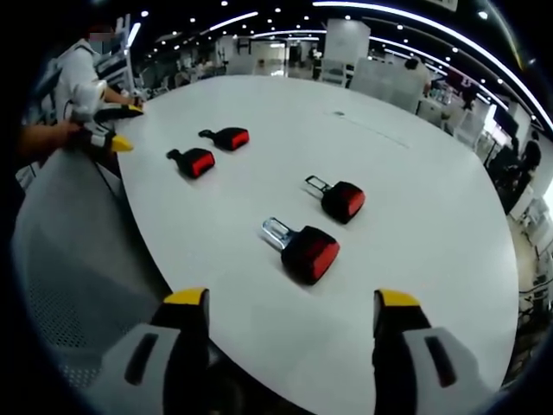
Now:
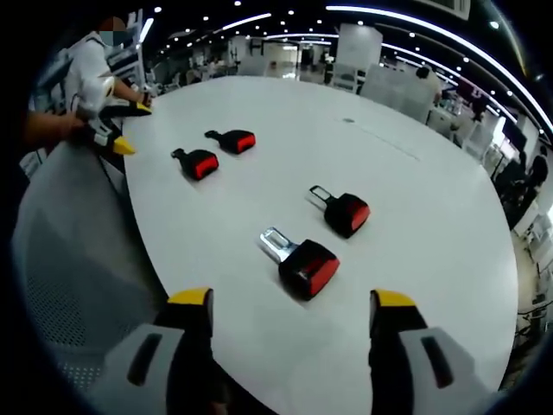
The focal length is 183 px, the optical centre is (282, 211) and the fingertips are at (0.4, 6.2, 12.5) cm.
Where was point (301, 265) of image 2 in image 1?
[303, 250]
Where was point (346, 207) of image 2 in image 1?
[341, 195]
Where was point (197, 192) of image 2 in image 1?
[194, 190]
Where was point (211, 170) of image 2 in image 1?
[208, 168]
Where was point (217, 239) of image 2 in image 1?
[217, 233]
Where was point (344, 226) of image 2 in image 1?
[341, 213]
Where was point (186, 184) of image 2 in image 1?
[183, 183]
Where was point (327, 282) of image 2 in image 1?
[330, 265]
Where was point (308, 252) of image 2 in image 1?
[308, 238]
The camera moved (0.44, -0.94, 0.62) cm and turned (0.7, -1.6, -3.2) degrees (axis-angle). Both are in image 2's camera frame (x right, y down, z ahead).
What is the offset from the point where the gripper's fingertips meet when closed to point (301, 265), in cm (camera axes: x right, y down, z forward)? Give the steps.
Same point in image 1: (303, 250)
Lens distortion: too large to triangulate
Estimated depth ≈ 16.6 cm
Right of the camera ≈ 1.8 cm
Down from the camera ≈ 5.1 cm
Offset = (right, down, depth) - fingertips = (1.8, 5.1, 16.6) - (0.4, 6.2, 12.5) = (1.4, -1.1, 4.1) cm
Would closing now pinch that exact spot? no
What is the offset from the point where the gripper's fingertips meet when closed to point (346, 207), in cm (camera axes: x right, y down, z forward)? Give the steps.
Same point in image 1: (341, 195)
Lens distortion: small
Corrected for the turn = (341, 195) rotated by (-0.7, 1.6, 3.2) degrees = (347, 201)
Disparity in y = 201 - 207 = -6 px, too small to triangulate
Estimated depth ≈ 21.2 cm
Right of the camera ≈ 7.7 cm
Down from the camera ≈ -0.4 cm
Offset = (right, down, depth) - fingertips = (7.7, -0.4, 21.2) - (0.4, 6.2, 12.5) = (7.3, -6.6, 8.7) cm
Would closing now pinch that exact spot? no
